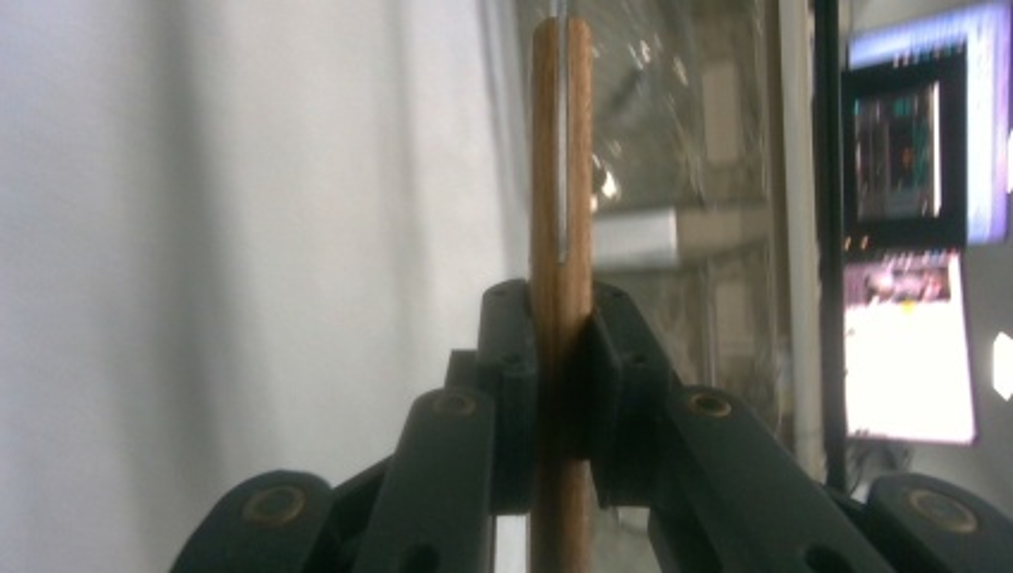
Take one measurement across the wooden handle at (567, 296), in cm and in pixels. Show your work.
True size ~ 1.0 cm
Edges: (531, 296), (591, 296)
Apparent size = 591 - 531 = 60 px
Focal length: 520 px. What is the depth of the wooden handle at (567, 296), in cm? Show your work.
Distance = focal length * true size / apparent size = 520 * 1.0 / 60 = 8.7 cm
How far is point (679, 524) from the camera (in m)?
0.067
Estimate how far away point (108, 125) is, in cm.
10.2
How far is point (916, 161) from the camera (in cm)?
160.2
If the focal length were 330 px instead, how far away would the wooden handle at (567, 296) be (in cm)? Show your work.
Distance = focal length * true size / apparent size = 330 * 1.0 / 60 = 5.5 cm
